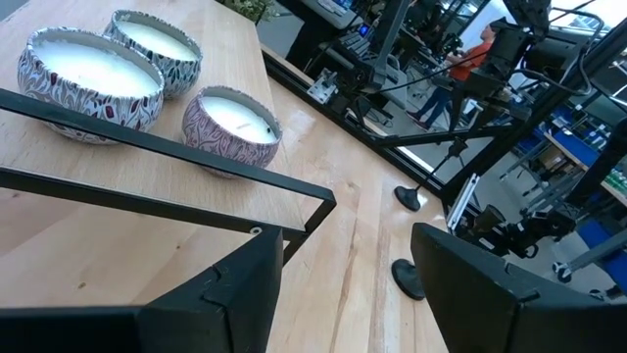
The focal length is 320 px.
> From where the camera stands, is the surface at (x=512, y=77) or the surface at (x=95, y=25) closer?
The surface at (x=95, y=25) is nearer.
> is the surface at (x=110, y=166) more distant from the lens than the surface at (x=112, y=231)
no
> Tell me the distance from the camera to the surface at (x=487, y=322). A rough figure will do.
It's roughly 7 cm from the lens.
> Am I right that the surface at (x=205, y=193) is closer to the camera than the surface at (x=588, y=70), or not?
yes
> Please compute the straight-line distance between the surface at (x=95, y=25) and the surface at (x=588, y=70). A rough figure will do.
Somewhere around 82 cm.
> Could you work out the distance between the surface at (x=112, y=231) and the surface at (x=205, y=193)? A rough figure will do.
My estimate is 17 cm.
